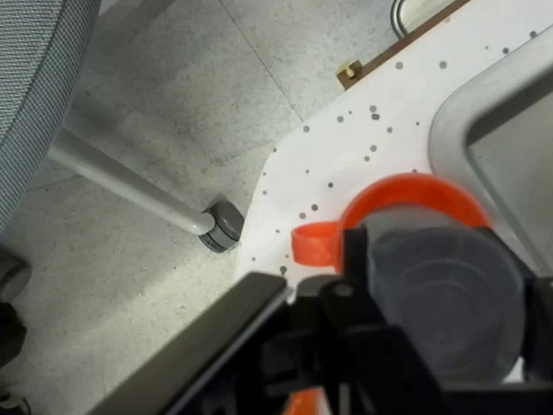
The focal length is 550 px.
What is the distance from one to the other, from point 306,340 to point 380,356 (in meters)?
0.030

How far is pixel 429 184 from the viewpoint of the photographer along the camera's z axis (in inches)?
7.35

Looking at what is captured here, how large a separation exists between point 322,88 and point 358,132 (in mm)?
557

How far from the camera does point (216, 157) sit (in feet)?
2.665

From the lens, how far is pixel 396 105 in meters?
0.209

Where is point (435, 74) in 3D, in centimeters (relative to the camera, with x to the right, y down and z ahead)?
(6.1, -5.2, 20.6)

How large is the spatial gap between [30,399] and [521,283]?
37.58 inches

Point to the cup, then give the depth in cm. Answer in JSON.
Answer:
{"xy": [415, 190], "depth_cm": 18.8}

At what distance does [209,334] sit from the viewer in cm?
10.9

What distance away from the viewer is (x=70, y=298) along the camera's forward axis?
0.873 meters

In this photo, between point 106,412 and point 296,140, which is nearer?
point 106,412

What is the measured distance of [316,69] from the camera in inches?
29.94

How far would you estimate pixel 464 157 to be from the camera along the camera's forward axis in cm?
20.5

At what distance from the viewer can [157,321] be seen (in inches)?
33.34

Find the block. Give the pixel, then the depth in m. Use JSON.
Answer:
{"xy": [447, 303], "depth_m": 0.134}

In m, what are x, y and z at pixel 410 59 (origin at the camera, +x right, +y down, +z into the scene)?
(0.052, -0.057, 0.206)

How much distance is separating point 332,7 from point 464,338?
2.252ft

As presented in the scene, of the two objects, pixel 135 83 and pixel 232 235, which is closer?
pixel 232 235

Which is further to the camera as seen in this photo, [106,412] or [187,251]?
[187,251]
